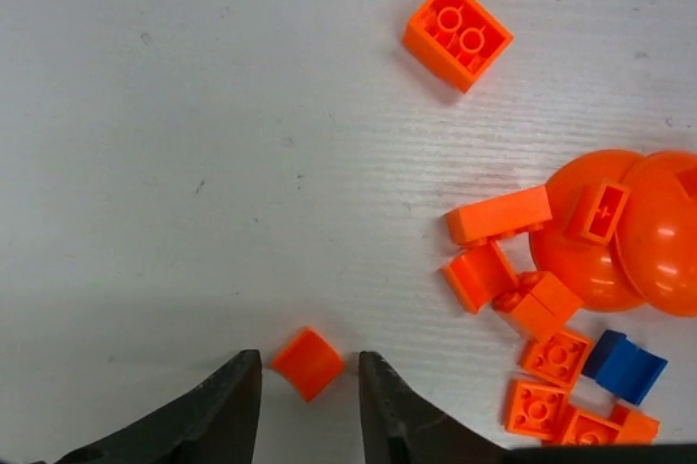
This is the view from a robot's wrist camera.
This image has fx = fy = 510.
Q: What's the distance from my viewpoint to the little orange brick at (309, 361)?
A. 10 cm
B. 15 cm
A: B. 15 cm
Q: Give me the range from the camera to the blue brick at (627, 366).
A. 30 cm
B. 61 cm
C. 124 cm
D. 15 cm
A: D. 15 cm
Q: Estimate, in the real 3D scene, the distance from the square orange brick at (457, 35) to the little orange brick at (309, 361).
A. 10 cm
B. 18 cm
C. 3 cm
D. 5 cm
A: A. 10 cm
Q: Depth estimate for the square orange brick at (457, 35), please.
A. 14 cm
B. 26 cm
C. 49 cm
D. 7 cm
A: A. 14 cm
